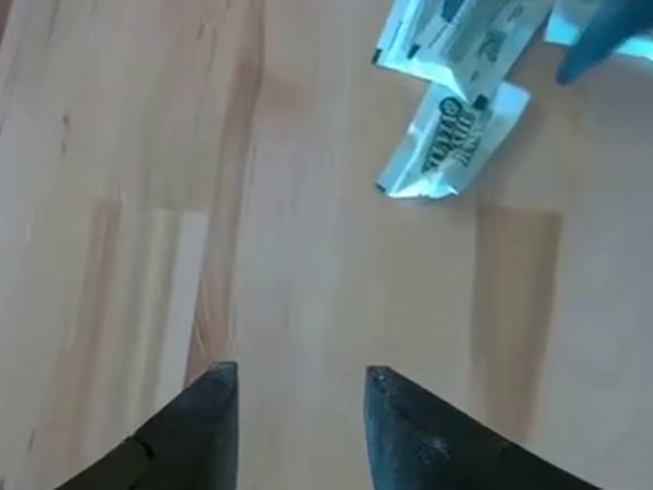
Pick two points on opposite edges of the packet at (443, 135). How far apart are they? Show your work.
True size ≈ 3.0 cm
Opposite edges: (415, 120), (487, 160)
Size in the image = sqrt((487 - 415)^2 + (160 - 120)^2) = 82 px
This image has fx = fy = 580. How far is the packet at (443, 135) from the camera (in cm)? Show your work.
Distance from the camera = focal length * true size / size in the image = 580 * 3.0 / 82 = 21.2 cm
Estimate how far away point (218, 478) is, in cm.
8.4
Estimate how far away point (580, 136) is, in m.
0.22
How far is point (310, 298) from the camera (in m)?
0.20
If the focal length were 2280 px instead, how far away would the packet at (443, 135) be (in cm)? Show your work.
Distance from the camera = focal length * true size / size in the image = 2280 * 3.0 / 82 = 83.4 cm
